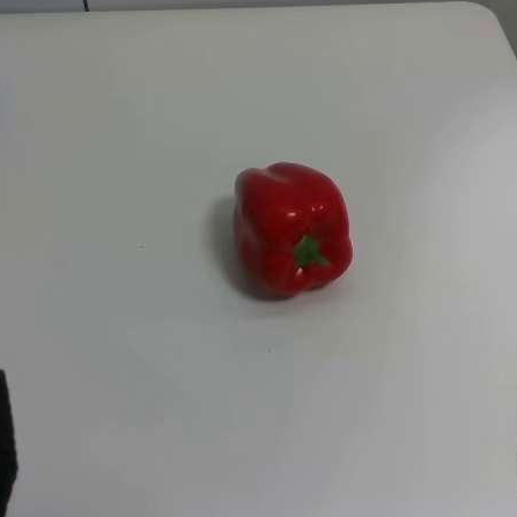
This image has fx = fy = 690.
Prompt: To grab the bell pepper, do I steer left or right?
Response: Right.

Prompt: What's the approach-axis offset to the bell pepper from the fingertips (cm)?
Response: 29.2 centimetres.

